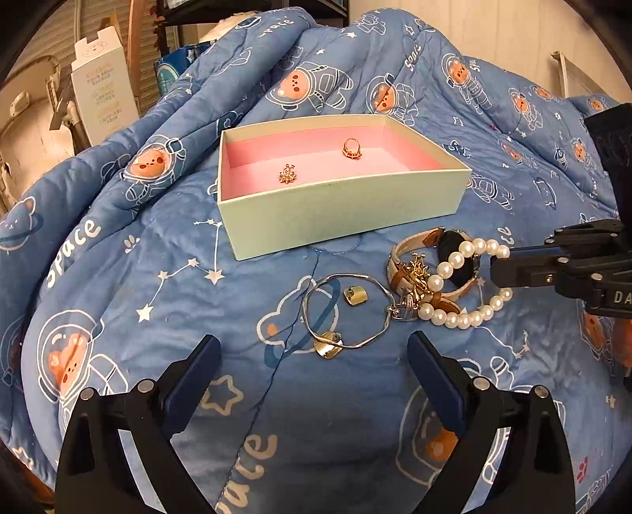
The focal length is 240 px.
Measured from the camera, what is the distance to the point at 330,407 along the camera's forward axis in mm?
100

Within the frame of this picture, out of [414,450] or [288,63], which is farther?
[288,63]

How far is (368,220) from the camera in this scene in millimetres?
172

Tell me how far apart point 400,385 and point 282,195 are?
0.397 ft

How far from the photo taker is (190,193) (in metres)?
0.213

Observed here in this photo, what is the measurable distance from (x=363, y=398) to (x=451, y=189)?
171 millimetres

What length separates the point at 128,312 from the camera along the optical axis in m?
0.120

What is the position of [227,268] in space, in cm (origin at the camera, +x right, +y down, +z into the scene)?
(-5.9, 0.1, 15.6)

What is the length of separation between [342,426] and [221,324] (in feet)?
0.274

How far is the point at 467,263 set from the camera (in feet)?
0.444

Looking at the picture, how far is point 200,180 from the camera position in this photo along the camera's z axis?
0.748 feet

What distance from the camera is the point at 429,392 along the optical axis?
0.272 ft

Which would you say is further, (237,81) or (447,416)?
(237,81)

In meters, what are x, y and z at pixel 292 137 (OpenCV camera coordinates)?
(-0.026, -0.145, 0.245)

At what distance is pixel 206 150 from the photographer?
24.3 cm

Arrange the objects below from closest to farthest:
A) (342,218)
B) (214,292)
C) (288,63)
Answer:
(214,292) < (342,218) < (288,63)

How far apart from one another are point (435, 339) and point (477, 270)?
0.055 metres

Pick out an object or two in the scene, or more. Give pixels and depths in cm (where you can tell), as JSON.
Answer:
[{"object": "watch", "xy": [449, 245], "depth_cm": 15.2}, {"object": "pearl bracelet", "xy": [462, 316]}, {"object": "quilt", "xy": [118, 277], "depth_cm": 13.7}, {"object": "silver bangle", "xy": [343, 310]}, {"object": "white carton", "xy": [104, 95]}, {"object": "pale green box", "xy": [339, 208], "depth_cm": 15.6}]
